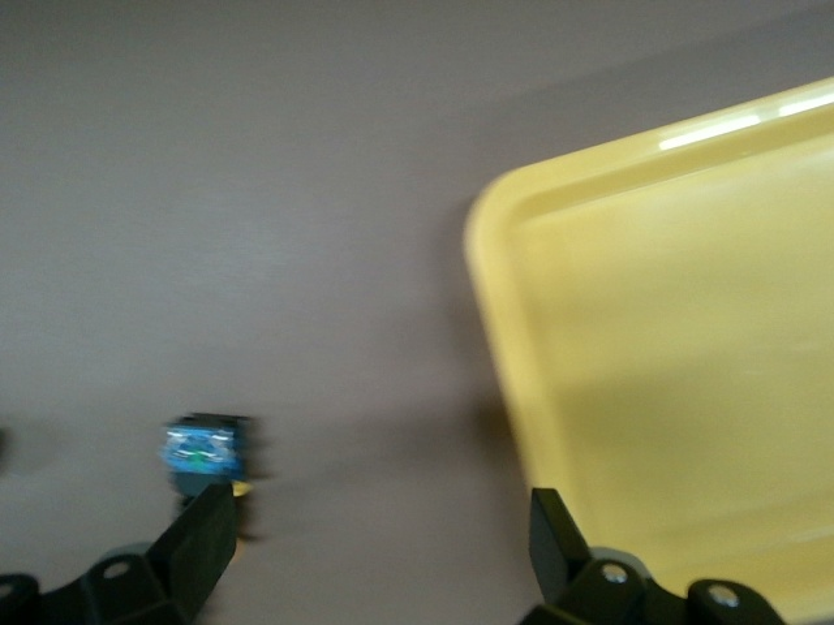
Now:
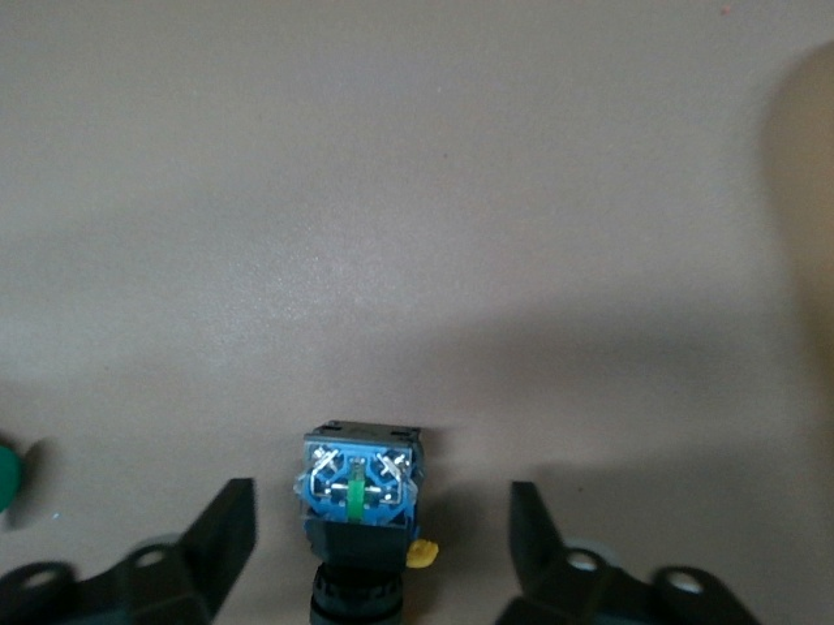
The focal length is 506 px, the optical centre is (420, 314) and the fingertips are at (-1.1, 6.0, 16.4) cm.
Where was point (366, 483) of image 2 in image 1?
[203, 451]
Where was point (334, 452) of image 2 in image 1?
[183, 434]
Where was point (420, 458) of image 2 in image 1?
[241, 436]
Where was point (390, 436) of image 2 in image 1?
[221, 424]
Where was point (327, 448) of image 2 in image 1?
[178, 432]
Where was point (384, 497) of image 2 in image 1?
[214, 458]
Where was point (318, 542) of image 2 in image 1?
[172, 482]
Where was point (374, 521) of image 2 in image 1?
[208, 471]
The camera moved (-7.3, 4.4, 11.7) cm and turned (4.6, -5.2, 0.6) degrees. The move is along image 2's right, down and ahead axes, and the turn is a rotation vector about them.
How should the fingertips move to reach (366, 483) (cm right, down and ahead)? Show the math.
Same point in image 1: (203, 451)
Lens distortion: small
Corrected for the turn = (203, 451) rotated by (-4.6, 5.2, -0.6) degrees = (252, 492)
Shift in x = 252 − 366 = -114 px
Pixels from centre = 252 − 420 = -168 px
Depth = (focal length × move right − pixels from centre × move ahead) ÷ shift = (506 × (-7.3) − (-168) × 11.7) ÷ (-114) = (-3693.8 − (-1965.6)) ÷ (-114) = -1728.2 ÷ (-114) = 15.2 cm
Right of the camera = (x − centre x) × depth ÷ focal length = (366 − 420) × 15.2 ÷ 506 = -1.6 cm
Down from the camera = (y − centre y) × depth ÷ focal length = (483 − 314) × 15.2 ÷ 506 = 5.1 cm
From the fingertips = (right, down, depth) − fingertips = (-1.6, 5.1, 15.2) − (-1.1, 6.0, 16.4) = (-0.5, -0.9, -1.2) cm
Is that point where the fingertips would close? maybe
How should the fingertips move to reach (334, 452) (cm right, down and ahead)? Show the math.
Same point in image 1: (183, 434)
Lens distortion: small
Corrected for the turn = (183, 434) rotated by (-4.6, 5.2, -0.6) degrees = (234, 475)
Shift in x = 234 − 334 = -100 px
Pixels from centre = 234 − 420 = -186 px
Depth = (focal length × move right − pixels from centre × move ahead) ÷ shift = (506 × (-7.3) − (-186) × 11.7) ÷ (-100) = (-3693.8 − (-2176.2)) ÷ (-100) = -1517.6 ÷ (-100) = 15.2 cm
Right of the camera = (x − centre x) × depth ÷ focal length = (334 − 420) × 15.2 ÷ 506 = -2.6 cm
Down from the camera = (y − centre y) × depth ÷ focal length = (452 − 314) × 15.2 ÷ 506 = 4.1 cm
From the fingertips = (right, down, depth) − fingertips = (-2.6, 4.1, 15.2) − (-1.1, 6.0, 16.4) = (-1.5, -1.9, -1.2) cm
Is that point where the fingertips would close? no
